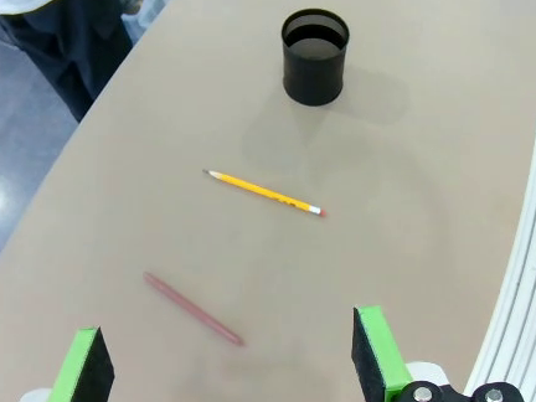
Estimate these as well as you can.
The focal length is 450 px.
The pen holder: how wide? A rough figure will do.
About 7 centimeters

What distance is there between the yellow pencil near (x=228, y=179) and the reddish-brown pencil near (x=187, y=305)? A rough figure will do.
About 16 centimeters

